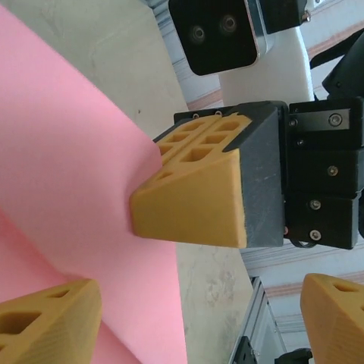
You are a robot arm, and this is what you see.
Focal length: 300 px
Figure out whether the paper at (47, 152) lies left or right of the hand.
left
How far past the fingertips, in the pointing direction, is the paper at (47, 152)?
around 0.3 in
